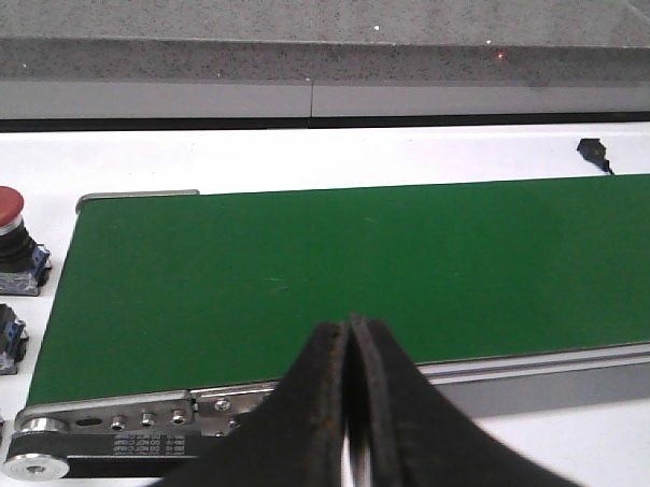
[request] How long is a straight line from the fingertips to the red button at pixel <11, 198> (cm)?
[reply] 32.2
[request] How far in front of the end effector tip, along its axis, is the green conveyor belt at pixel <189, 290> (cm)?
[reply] 18.7
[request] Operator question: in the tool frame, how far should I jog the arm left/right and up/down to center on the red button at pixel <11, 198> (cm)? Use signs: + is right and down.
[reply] [-21.3, 2.7]
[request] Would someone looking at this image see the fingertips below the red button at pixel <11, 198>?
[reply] yes
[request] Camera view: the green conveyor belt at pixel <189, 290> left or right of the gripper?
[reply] left
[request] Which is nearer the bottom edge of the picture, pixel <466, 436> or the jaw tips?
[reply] pixel <466, 436>
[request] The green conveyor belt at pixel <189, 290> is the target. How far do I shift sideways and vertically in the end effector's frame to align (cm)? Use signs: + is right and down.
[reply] [-8.9, 6.9]
